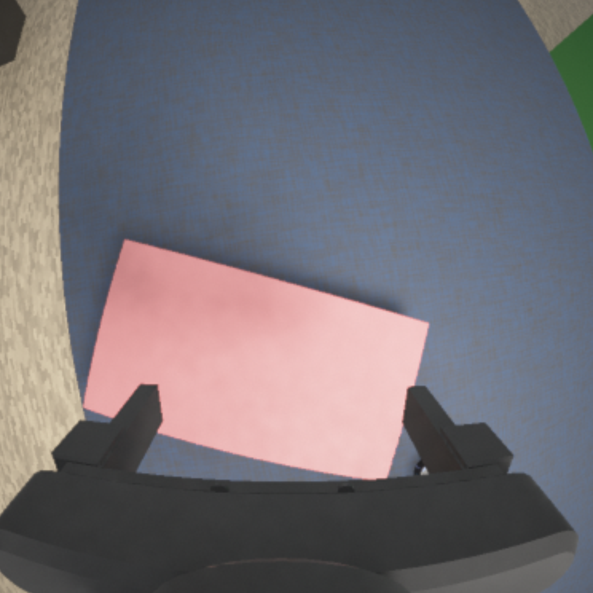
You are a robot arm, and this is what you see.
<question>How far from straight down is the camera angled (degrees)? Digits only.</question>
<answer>9</answer>
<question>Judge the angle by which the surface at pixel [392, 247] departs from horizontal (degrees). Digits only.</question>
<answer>0</answer>
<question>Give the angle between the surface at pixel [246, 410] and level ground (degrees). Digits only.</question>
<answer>0</answer>
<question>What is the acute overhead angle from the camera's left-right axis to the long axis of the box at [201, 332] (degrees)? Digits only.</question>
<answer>15</answer>
